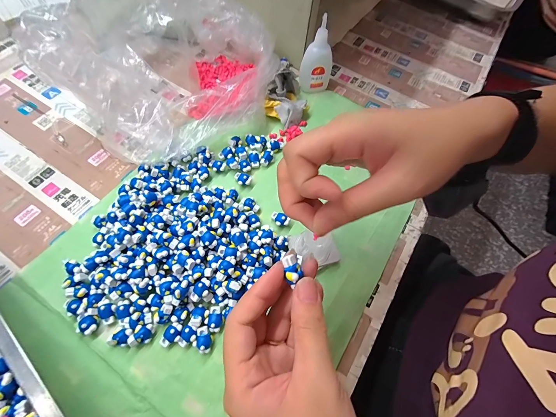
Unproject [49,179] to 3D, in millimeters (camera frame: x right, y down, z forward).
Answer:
(-267, -33, 305)

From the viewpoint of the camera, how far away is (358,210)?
158 millimetres

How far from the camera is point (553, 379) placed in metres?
0.133

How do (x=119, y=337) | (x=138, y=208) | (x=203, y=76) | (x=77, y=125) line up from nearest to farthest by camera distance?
(x=119, y=337) < (x=138, y=208) < (x=77, y=125) < (x=203, y=76)

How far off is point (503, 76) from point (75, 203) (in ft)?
3.187

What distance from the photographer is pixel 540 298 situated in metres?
0.158

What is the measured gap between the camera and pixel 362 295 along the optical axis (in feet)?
0.872

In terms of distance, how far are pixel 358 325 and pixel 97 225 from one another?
284 millimetres

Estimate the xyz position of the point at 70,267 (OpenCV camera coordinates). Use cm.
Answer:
(-19.9, 5.6, 25.1)

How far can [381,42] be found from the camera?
450 mm

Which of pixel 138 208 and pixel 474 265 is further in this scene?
pixel 474 265

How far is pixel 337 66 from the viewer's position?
0.423 m

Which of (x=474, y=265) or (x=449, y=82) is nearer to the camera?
(x=449, y=82)

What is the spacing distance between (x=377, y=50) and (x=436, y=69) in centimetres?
10.0

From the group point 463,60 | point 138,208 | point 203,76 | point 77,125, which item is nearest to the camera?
point 138,208

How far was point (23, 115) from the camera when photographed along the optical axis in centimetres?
34.2

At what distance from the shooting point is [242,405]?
13.8cm

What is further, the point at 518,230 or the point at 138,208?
the point at 518,230

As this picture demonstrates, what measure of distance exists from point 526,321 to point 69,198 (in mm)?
416

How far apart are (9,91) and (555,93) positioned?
0.626m

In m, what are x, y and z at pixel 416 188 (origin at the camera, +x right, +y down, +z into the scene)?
(0.078, -0.011, 0.148)

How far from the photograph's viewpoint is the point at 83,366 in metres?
0.226

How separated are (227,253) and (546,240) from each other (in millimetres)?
1348
